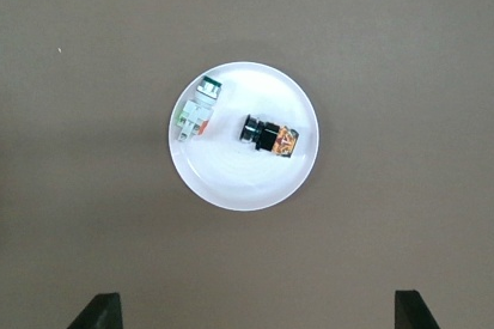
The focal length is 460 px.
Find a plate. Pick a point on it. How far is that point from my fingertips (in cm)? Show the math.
Where the fingertips would meet: pixel (258, 300), depth ~ 16.4 cm
Plate: pixel (236, 177), depth ~ 59.2 cm
Ahead = object depth - fingertip depth = 59.2 - 16.4 = 42.8 cm
Right of the fingertips ~ -5.6 cm
Down from the fingertips ~ -0.2 cm
Distance = sqrt(ahead**2 + right**2 + down**2) = sqrt(42.8**2 + (-5.6)**2 + (-0.2)**2) = 43.2 cm
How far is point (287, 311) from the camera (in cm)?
61.2
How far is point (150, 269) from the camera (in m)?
0.602
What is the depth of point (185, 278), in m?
0.604
